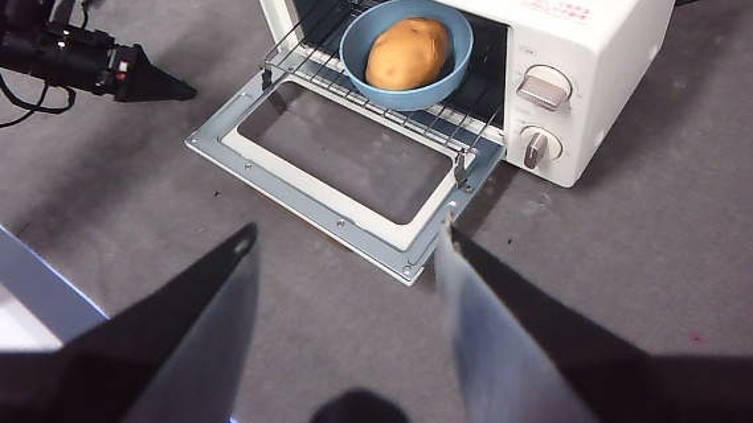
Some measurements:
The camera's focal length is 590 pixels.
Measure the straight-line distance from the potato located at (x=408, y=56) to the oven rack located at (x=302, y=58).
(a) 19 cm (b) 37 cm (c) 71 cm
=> (a)
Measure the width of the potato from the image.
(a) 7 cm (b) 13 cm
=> (a)
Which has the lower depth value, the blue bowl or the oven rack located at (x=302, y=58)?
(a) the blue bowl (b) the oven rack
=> (a)
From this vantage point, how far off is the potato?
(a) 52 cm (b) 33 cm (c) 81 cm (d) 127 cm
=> (a)
